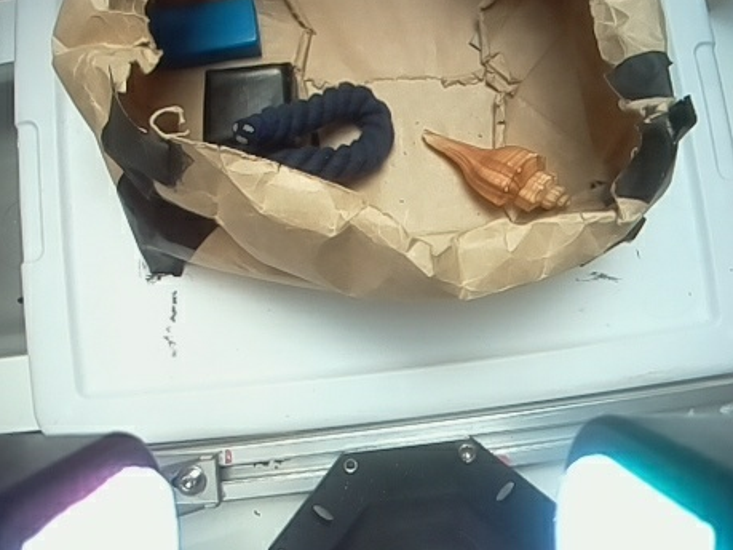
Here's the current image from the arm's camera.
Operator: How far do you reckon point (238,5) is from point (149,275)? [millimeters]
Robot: 187
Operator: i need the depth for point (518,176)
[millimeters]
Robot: 310
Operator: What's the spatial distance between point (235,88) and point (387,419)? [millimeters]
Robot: 234
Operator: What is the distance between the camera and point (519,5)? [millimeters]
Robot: 338
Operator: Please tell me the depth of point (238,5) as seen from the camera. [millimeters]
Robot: 332
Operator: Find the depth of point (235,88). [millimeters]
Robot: 325
